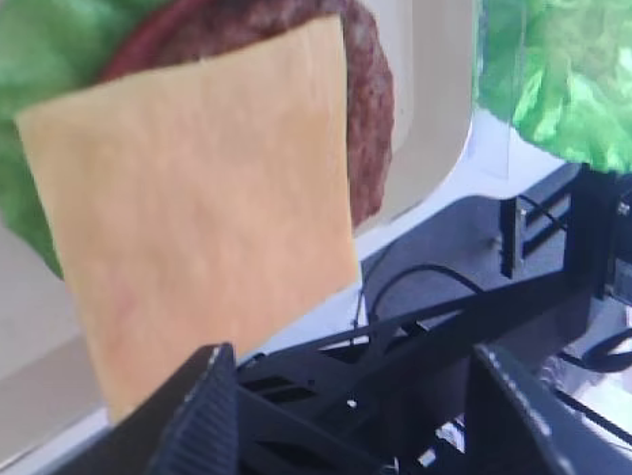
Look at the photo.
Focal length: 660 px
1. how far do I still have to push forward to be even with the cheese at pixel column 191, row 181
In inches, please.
2.0 in in the pointing direction.
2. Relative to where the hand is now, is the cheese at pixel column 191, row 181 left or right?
The cheese at pixel column 191, row 181? left.
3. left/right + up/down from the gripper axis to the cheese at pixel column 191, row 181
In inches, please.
It's 1.5 in left and 0.8 in up.
